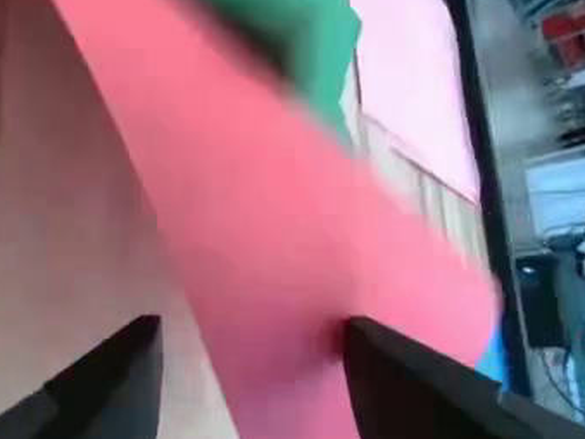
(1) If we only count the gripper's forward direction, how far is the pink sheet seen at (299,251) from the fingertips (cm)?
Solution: around 0.7 centimetres
